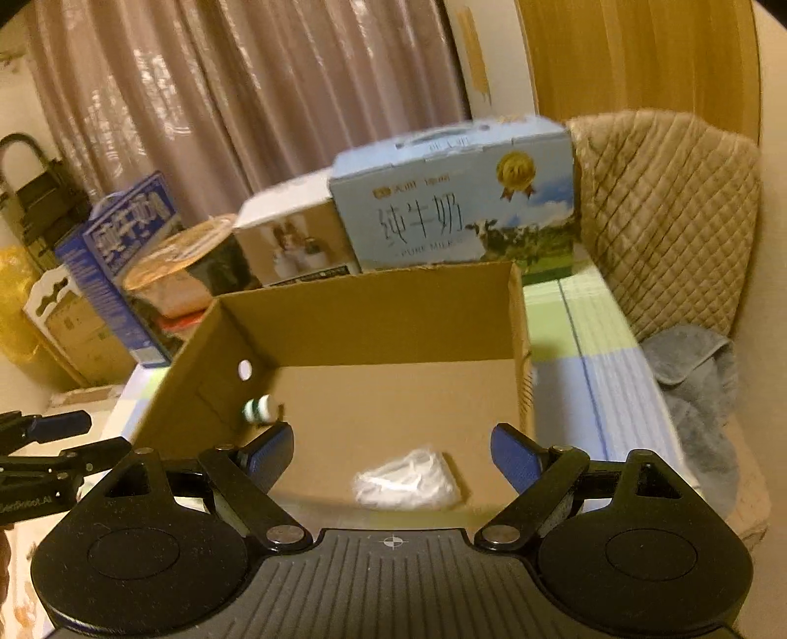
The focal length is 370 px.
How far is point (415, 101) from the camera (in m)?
1.118
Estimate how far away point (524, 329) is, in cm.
24.4
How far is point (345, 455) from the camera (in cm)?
36.1
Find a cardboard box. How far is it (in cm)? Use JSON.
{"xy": [383, 364], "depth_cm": 43.4}
